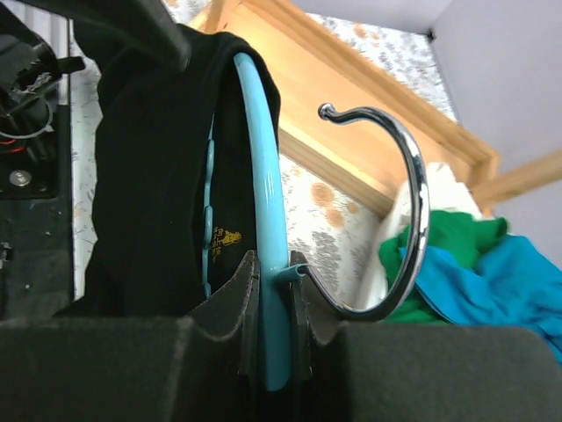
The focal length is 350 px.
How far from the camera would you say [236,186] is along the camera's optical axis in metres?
0.192

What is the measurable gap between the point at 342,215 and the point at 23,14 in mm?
524

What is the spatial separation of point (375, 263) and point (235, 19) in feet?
1.513

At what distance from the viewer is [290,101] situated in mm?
566

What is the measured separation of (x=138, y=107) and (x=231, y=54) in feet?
0.273

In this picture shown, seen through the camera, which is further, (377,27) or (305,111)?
(377,27)

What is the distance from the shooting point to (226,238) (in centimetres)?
18.1

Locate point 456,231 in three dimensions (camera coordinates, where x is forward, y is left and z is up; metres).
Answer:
(0.412, -0.210, -0.020)

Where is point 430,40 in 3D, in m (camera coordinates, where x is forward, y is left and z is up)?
(0.823, -0.360, 0.419)

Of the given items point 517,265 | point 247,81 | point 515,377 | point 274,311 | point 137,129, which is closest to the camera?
point 515,377

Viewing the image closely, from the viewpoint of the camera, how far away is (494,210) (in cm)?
68.8

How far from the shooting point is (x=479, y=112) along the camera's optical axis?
714 millimetres

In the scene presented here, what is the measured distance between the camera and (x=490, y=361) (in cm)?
3.1

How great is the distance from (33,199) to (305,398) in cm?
44.2

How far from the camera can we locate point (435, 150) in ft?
2.162

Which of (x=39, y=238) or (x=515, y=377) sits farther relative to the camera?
(x=39, y=238)

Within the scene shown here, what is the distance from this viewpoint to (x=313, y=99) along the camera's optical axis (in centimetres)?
58.7
